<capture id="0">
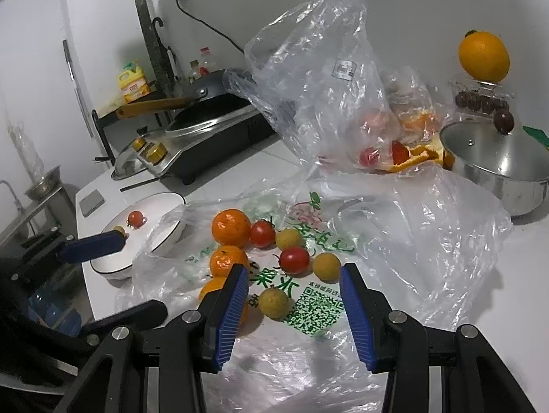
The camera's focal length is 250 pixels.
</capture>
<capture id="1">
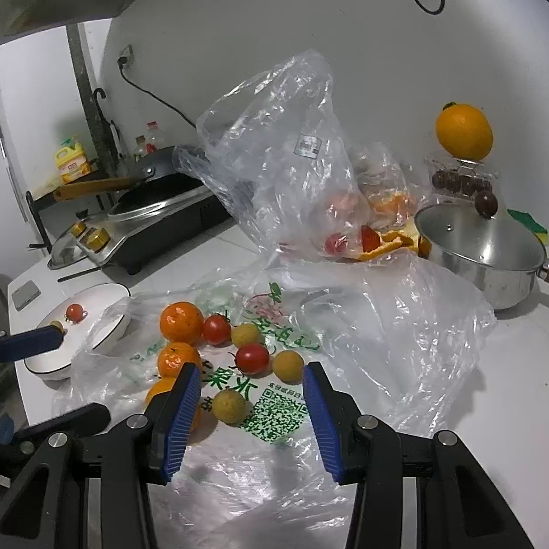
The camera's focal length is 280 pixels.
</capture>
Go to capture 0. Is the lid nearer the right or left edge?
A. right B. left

A

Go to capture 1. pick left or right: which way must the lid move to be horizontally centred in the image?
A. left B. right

A

